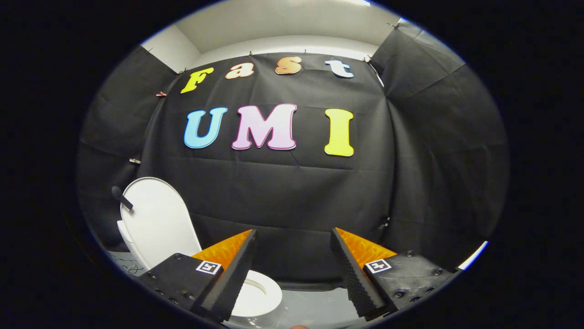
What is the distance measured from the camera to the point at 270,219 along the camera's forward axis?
789 mm

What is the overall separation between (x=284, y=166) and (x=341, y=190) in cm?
36.3

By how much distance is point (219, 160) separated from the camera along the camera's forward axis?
0.846 m

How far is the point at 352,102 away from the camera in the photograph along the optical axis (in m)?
0.939

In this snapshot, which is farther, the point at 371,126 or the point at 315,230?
the point at 371,126

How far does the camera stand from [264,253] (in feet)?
2.488

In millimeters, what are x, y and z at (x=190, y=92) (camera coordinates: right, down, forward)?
(-1020, -854, 976)

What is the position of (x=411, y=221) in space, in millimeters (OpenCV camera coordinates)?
(675, 342, 633)

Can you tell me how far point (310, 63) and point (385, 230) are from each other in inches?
66.31

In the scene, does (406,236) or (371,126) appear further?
(371,126)

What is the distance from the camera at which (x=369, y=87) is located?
0.974 m

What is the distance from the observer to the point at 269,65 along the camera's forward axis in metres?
1.026

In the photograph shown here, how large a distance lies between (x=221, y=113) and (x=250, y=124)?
0.277 m

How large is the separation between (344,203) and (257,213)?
499mm

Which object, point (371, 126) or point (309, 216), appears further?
point (371, 126)

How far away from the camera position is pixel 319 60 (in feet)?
3.440

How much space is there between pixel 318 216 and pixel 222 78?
4.957 feet

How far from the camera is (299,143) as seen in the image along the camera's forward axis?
870mm

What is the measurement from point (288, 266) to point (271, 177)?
25.50 inches

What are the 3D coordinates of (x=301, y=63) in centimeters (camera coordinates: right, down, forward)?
(5.4, -111.4, 103.1)

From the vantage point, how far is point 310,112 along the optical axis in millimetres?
916
